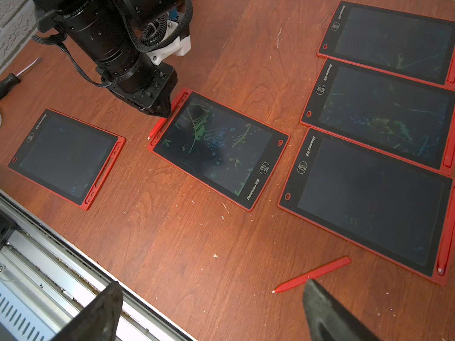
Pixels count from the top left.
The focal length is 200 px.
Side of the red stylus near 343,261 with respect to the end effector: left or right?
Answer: right
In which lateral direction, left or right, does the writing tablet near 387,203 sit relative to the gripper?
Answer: right
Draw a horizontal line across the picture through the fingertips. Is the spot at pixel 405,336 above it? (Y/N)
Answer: N.
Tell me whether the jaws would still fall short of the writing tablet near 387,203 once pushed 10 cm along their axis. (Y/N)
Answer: Y.
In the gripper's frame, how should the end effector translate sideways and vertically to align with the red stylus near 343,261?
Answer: 17.5 cm to the right, 13.4 cm down.
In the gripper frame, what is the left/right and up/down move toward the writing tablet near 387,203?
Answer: 25.0 cm to the right, 7.7 cm down.
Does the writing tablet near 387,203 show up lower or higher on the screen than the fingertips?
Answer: Higher.
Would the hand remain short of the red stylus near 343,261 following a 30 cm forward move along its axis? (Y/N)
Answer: N.
